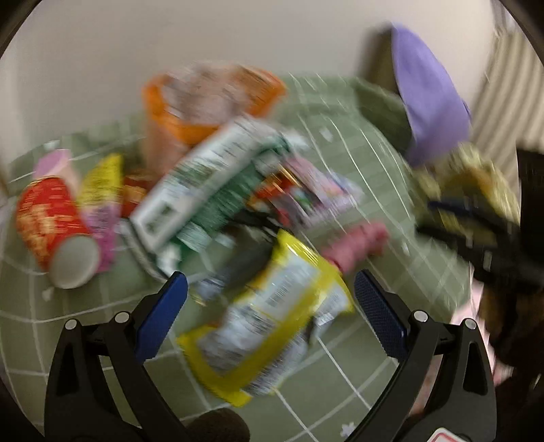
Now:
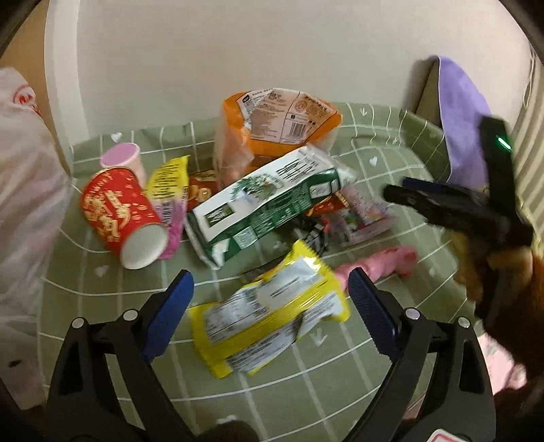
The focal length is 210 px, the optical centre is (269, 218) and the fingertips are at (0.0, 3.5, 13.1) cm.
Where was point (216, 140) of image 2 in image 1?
[146, 134]
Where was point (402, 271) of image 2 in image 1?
[373, 252]
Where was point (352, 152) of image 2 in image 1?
[301, 125]
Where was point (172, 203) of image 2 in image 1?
[106, 209]
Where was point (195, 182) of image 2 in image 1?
[130, 182]
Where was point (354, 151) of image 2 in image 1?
[303, 125]
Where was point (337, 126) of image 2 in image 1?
[281, 98]
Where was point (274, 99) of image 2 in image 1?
[203, 77]
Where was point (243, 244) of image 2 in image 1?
[193, 246]
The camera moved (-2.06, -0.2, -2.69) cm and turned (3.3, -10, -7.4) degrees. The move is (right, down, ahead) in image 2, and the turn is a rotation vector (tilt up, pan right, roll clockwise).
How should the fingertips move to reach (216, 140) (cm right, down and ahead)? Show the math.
Match in image 1: (146, 134)
Lens distortion: too large to triangulate
Depth: about 19.5 cm
Right of the camera: about -5.3 cm
Down from the camera: about -7.9 cm
From the fingertips = (right, down, depth) - fingertips = (-5.3, -7.9, 19.5) - (0.0, 3.5, 13.1) = (-5.3, -11.4, 6.4) cm
Would the fingertips close on that exact spot? no
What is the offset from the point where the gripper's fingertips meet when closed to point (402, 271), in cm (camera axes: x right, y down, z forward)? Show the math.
Match in image 1: (373, 252)
Lens distortion: too large to triangulate
Depth: about 19.8 cm
Right of the camera: about 15.2 cm
Down from the camera: about 6.0 cm
From the fingertips = (right, down, depth) - fingertips = (15.2, 6.0, 19.8) - (0.0, 3.5, 13.1) = (15.2, 2.5, 6.7) cm
Would the fingertips close on that exact spot? no
